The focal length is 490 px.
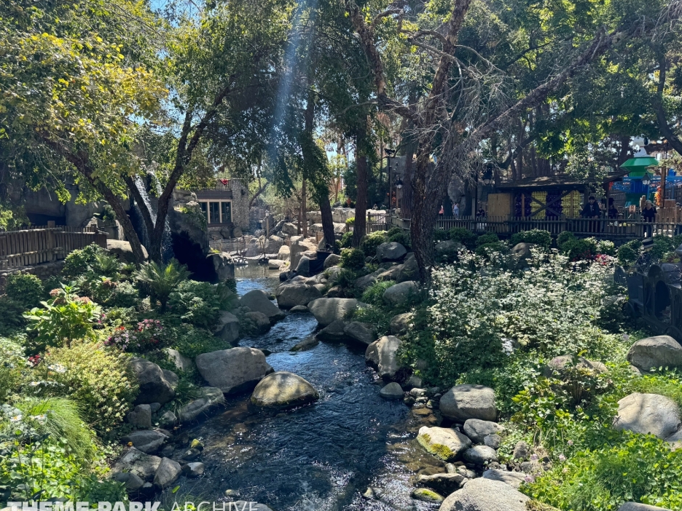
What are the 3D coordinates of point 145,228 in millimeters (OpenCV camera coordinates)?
(-8486, -1188, 21529)

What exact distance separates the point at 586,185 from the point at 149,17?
18960 millimetres

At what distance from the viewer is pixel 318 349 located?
1334 cm

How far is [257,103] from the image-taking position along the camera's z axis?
15351mm

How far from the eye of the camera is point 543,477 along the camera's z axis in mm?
5957

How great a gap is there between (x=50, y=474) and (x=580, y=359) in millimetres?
7428

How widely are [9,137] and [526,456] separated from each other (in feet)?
36.2

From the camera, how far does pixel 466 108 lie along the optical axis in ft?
46.6

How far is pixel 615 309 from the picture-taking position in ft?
35.4

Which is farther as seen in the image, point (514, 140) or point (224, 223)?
point (224, 223)

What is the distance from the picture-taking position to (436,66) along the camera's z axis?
17893 mm

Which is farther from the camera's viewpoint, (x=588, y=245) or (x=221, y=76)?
(x=588, y=245)

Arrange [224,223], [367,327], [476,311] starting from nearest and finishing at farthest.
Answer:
[476,311] → [367,327] → [224,223]

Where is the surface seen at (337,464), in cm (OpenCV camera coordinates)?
(-5, 317, 750)

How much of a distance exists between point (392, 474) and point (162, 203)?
1175cm

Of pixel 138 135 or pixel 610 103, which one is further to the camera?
pixel 610 103

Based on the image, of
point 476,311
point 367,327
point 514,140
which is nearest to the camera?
point 476,311

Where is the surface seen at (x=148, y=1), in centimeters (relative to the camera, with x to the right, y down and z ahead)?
(-589, -779, 1515)

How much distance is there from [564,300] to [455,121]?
9.09 meters

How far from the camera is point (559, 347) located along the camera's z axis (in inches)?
350

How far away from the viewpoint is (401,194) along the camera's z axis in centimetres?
2844

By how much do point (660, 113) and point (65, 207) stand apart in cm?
2483

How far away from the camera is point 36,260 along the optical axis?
1493cm
